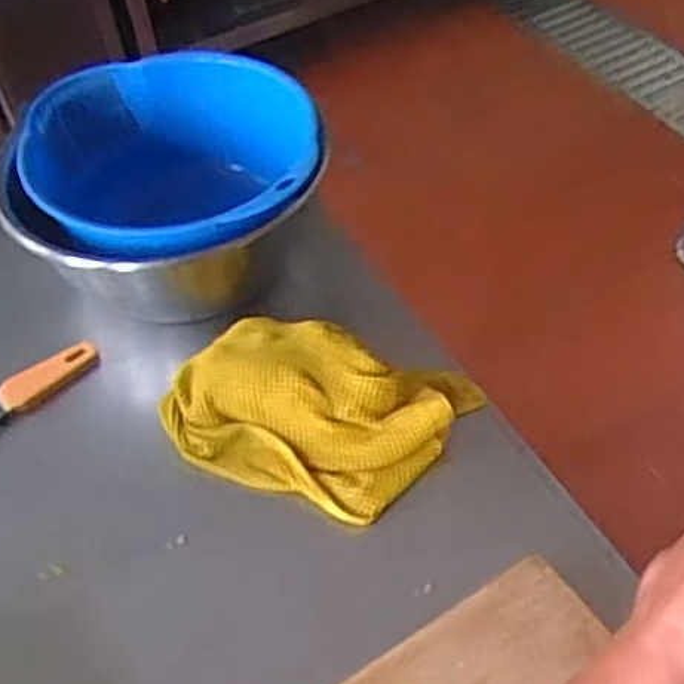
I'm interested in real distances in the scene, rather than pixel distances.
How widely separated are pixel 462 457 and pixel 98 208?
47.1 cm

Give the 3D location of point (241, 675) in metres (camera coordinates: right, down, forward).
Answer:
(-0.072, 0.239, 0.610)

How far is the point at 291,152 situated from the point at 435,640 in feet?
1.554

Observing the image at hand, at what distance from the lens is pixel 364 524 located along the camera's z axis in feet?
1.969

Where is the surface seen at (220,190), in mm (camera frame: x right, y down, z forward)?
(-122, -152, 858)

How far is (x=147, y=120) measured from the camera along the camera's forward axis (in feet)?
2.704

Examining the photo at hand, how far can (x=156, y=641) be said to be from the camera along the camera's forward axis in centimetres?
60.8

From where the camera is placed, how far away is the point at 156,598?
60.9 centimetres

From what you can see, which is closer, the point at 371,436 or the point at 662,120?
the point at 371,436

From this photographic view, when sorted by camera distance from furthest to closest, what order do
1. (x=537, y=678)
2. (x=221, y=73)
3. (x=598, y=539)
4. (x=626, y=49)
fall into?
(x=626, y=49)
(x=221, y=73)
(x=598, y=539)
(x=537, y=678)

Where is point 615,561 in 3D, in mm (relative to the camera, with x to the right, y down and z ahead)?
(184, 148, 569)

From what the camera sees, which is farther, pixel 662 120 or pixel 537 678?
pixel 662 120

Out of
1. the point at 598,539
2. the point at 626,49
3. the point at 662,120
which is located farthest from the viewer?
the point at 626,49

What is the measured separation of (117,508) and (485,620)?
28.0cm

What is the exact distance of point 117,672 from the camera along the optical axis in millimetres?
601

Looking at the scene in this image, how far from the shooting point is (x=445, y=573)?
0.604m

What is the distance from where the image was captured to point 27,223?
0.688m

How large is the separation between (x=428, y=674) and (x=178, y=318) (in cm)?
37.6

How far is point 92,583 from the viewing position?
1.975ft

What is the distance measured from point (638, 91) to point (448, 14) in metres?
0.680

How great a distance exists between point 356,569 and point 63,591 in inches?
8.13

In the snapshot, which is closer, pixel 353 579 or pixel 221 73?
pixel 353 579

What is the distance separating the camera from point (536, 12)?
2.613 m
